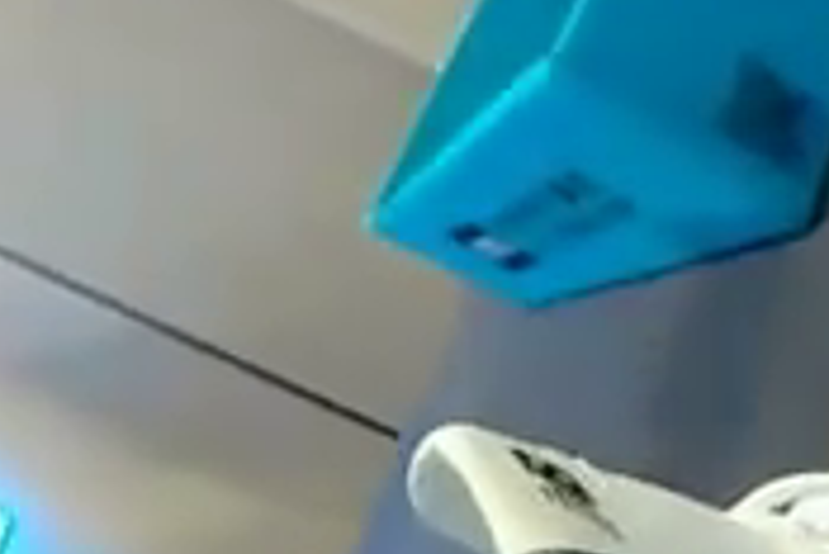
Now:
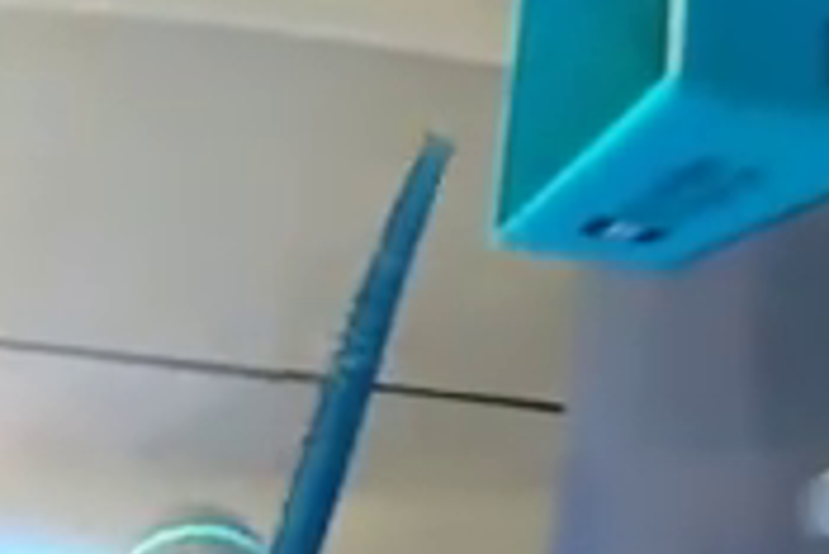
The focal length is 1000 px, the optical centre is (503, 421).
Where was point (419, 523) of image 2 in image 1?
[241, 518]
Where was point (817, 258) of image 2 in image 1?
[671, 321]
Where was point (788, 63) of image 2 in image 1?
[689, 87]
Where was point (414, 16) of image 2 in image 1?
[414, 22]
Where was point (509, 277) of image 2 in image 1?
[422, 305]
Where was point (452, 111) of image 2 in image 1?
hidden
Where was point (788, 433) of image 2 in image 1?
hidden
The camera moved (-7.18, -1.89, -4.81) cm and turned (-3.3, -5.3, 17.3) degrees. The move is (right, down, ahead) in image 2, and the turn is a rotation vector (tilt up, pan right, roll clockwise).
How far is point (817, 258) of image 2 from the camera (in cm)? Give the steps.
Same point in image 1: (671, 321)
Lens distortion: too large to triangulate
Depth ≈ 56.4 cm
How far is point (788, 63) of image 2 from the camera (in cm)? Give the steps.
Same point in image 1: (689, 87)
Lens distortion: too large to triangulate
Depth ≈ 44.1 cm
